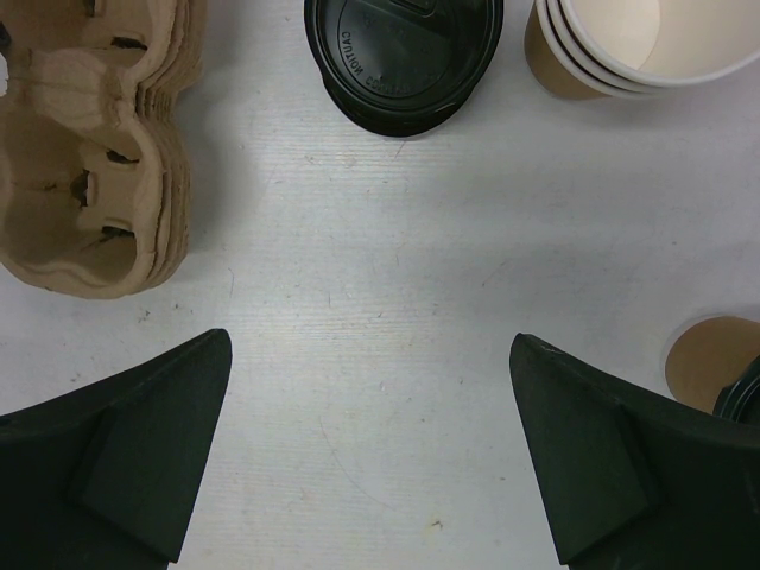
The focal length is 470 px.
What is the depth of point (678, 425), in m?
0.07
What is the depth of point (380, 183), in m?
0.30
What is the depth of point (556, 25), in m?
0.18
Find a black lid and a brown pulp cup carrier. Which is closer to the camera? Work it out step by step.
Black lid: at (401, 62), depth ≈ 23.1 cm
Brown pulp cup carrier: at (96, 169), depth ≈ 27.7 cm
Comparison: 23.1 < 27.7
Answer: black lid
